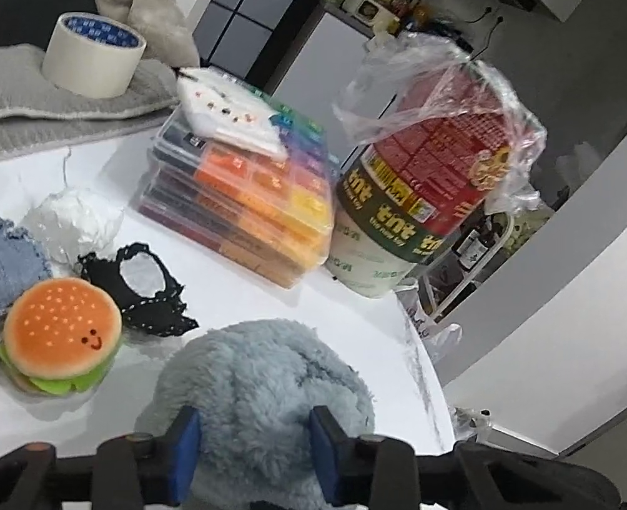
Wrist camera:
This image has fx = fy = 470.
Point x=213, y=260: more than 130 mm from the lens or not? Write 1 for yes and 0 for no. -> 1
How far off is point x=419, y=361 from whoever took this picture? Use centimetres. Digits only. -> 37.5
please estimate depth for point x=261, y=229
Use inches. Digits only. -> 11.8
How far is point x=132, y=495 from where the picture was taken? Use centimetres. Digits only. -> 6.9
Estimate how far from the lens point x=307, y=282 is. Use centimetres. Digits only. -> 35.7
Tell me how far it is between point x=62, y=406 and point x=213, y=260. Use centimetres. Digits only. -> 15.3
